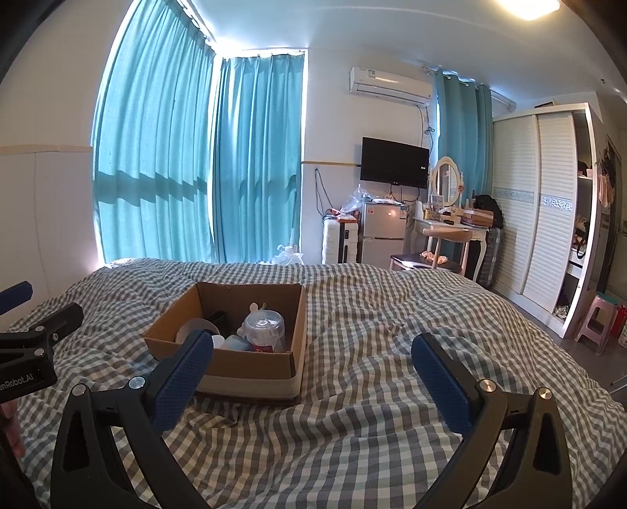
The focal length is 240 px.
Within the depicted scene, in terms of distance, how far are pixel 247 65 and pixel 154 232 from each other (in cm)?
203.0

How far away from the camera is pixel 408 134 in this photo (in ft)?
6.897

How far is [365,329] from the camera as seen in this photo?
440 millimetres

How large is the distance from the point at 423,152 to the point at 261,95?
1765 millimetres

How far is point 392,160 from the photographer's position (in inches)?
83.57

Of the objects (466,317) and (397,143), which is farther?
(397,143)

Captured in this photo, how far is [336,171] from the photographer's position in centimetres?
222.4

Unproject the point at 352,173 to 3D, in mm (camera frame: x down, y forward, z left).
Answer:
(-876, 2225, -384)

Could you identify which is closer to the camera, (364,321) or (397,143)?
(364,321)

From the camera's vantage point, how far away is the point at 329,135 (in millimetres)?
2121

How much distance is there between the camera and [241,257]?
2.519 m

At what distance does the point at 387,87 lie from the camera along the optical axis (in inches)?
72.38

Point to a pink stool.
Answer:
(596, 321)

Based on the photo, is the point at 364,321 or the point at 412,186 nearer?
the point at 364,321

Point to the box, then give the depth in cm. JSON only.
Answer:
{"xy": [251, 368], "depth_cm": 26.8}

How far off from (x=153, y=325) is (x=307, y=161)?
7.219 feet

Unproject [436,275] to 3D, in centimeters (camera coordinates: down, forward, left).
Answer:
(4.2, 71.9, -40.1)

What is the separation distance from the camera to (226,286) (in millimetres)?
435

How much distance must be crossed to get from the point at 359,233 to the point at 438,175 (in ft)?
3.678
